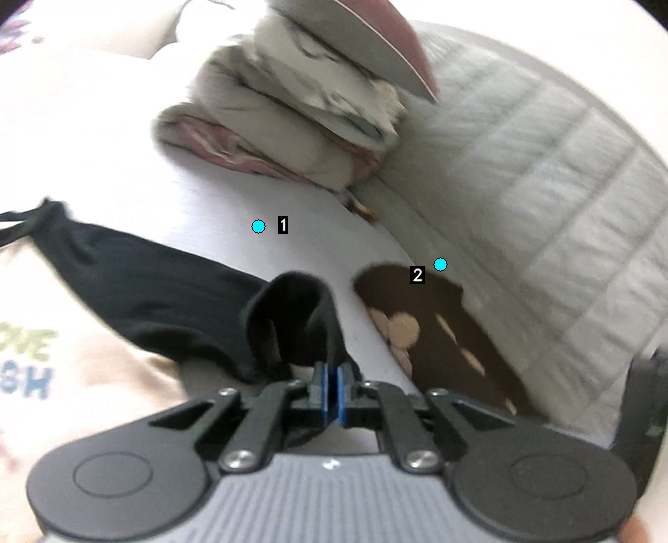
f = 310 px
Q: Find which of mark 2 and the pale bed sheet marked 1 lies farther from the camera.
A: Mark 2.
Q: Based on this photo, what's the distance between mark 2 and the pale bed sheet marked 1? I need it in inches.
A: 14 inches.
